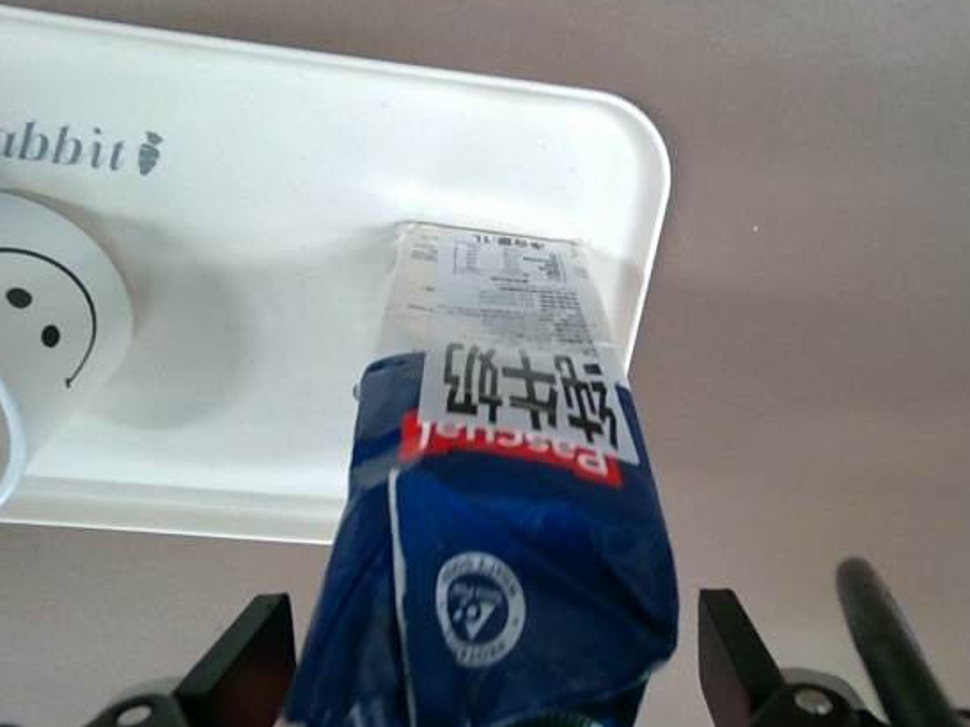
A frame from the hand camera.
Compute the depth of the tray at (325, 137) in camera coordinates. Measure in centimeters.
25.1 centimeters
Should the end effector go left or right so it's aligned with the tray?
Left
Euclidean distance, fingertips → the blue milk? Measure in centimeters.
5.2 centimeters
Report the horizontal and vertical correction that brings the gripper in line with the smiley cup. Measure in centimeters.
Left: 14.7 centimeters, up: 4.9 centimeters
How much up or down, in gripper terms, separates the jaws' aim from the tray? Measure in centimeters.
Up: 12.8 centimeters
